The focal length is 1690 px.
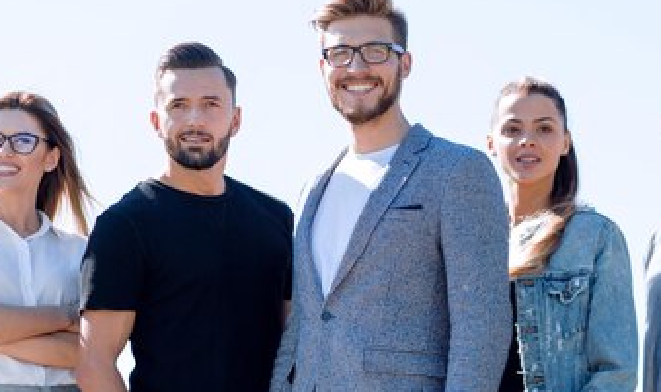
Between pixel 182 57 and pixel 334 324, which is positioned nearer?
pixel 334 324

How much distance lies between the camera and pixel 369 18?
5.08 m

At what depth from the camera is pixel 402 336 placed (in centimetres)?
483

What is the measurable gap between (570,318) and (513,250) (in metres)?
0.34

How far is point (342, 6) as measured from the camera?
5107 millimetres

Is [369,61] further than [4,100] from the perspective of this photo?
No

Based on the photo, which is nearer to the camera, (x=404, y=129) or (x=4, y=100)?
(x=404, y=129)

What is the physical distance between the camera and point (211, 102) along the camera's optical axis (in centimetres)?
573

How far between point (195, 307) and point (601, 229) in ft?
4.43

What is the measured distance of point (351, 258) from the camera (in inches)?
193

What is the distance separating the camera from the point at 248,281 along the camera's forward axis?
5583mm

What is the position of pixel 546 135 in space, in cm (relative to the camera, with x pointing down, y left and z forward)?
(-20, -73, 567)

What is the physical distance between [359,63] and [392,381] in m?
0.95

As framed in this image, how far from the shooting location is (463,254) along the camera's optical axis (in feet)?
15.7

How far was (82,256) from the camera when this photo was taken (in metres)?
5.73

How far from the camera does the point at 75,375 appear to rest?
582cm

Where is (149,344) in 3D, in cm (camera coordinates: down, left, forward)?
(48, 59, 552)

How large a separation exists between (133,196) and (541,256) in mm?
1368

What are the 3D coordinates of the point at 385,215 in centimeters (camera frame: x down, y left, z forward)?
(6, -16, 489)

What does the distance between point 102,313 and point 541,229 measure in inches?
57.4

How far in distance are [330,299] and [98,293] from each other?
90cm
